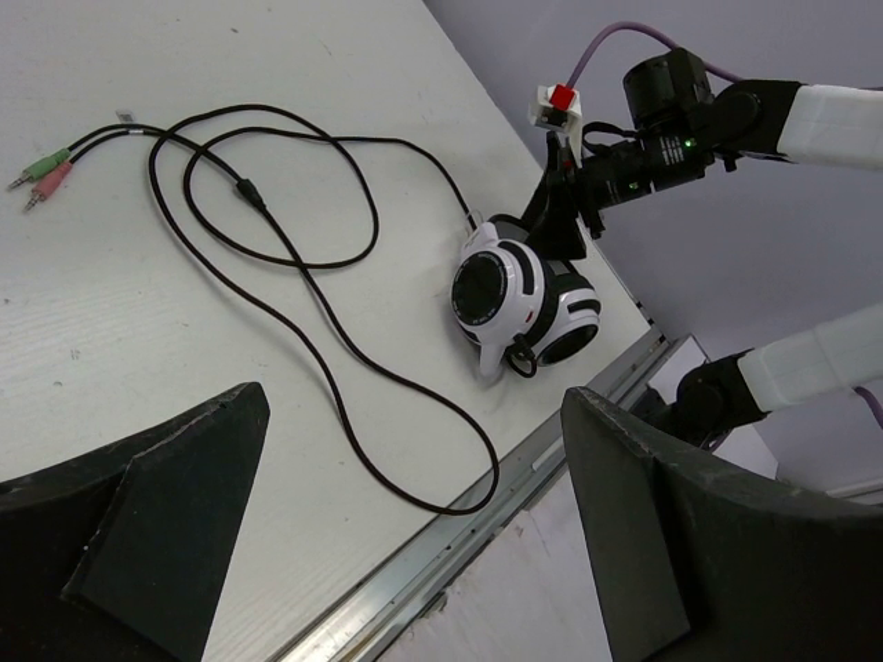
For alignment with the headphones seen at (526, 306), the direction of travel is right.
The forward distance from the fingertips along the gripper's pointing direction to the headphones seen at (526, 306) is 22 cm.
